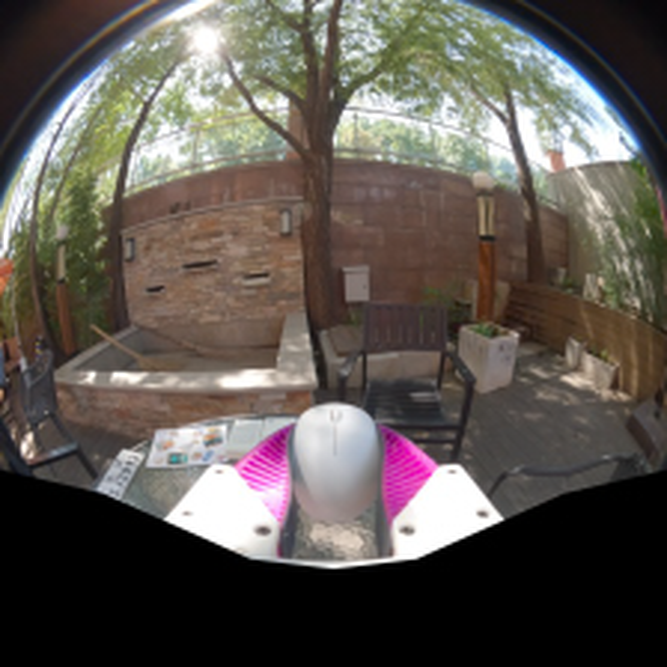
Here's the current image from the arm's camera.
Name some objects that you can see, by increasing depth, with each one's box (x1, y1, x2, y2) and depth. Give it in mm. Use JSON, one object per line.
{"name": "black metal chair", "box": [339, 304, 476, 462], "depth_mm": 1180}
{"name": "white planter box", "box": [459, 325, 518, 393], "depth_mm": 1897}
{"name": "wooden lamp post", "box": [473, 173, 494, 322], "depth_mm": 1979}
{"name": "wooden pole", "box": [476, 238, 494, 322], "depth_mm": 2180}
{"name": "white electrical box", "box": [342, 265, 369, 304], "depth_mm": 3225}

